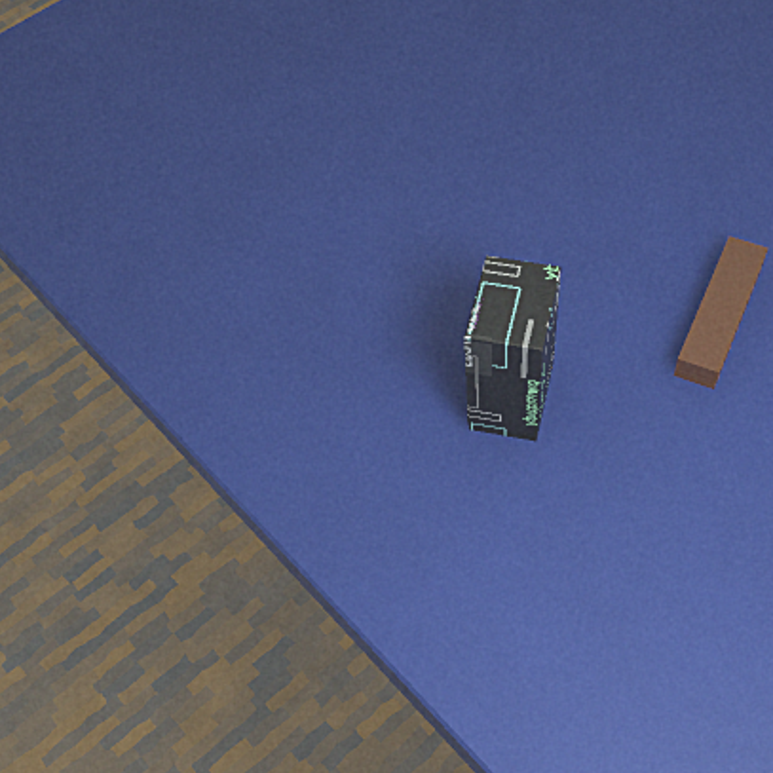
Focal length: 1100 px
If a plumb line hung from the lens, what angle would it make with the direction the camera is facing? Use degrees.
34
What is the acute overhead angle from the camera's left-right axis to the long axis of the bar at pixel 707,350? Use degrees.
64
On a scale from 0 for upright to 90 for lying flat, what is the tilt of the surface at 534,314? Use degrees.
90
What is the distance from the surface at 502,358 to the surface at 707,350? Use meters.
0.137
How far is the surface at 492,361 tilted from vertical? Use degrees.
0
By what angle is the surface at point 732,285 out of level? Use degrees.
0
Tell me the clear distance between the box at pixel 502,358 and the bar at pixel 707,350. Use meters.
0.069
